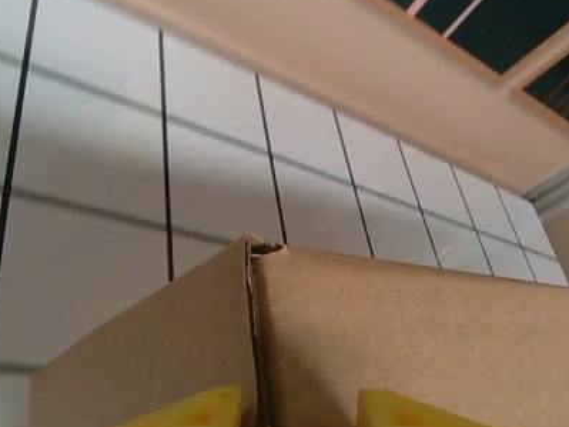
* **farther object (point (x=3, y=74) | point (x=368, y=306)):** point (x=3, y=74)
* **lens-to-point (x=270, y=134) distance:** 49.6 cm
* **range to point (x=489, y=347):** 12.6 cm
